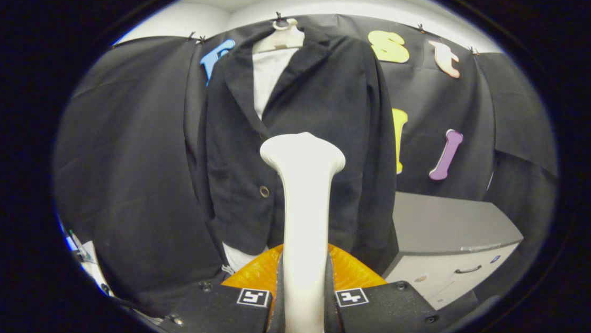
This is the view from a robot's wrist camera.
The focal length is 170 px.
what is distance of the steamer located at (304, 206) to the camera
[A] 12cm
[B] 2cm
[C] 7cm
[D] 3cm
[A] 12cm
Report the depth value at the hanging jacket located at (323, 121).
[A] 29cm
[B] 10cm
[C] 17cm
[A] 29cm
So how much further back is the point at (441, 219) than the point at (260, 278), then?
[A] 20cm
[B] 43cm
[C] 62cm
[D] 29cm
[A] 20cm
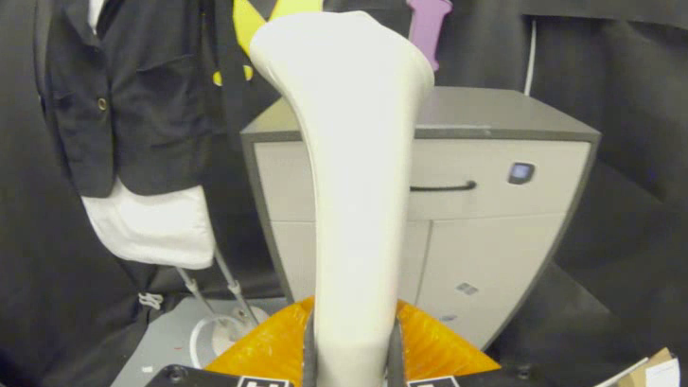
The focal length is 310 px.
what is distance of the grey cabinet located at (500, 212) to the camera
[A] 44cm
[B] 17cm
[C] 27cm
[A] 44cm
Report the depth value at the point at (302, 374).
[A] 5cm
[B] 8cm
[B] 8cm
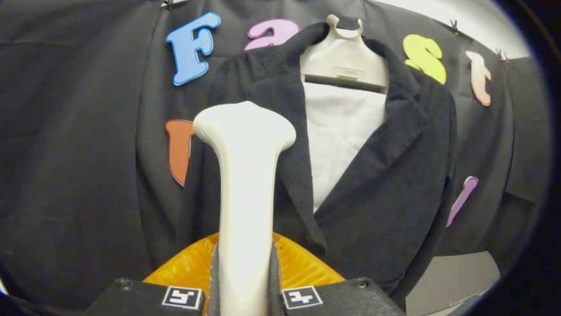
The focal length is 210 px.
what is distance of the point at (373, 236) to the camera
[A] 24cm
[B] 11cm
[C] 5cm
[A] 24cm
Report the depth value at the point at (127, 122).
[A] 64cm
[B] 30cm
[A] 64cm
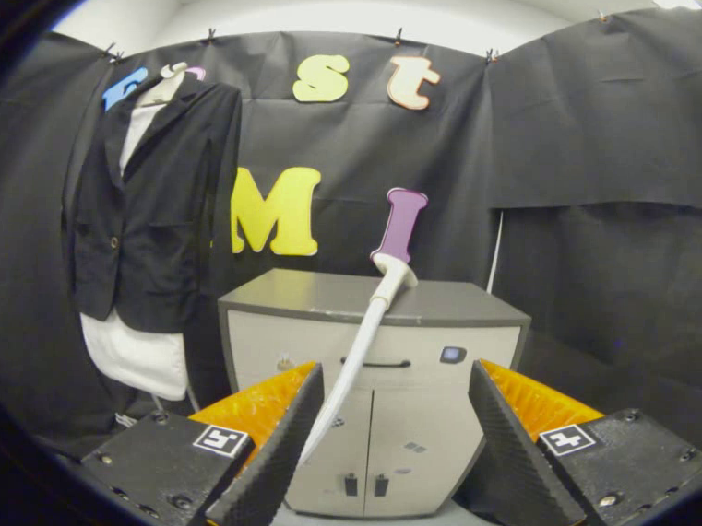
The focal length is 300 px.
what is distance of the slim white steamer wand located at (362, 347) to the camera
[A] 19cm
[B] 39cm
[B] 39cm
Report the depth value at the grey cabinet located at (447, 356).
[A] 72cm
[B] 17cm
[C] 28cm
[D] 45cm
[D] 45cm
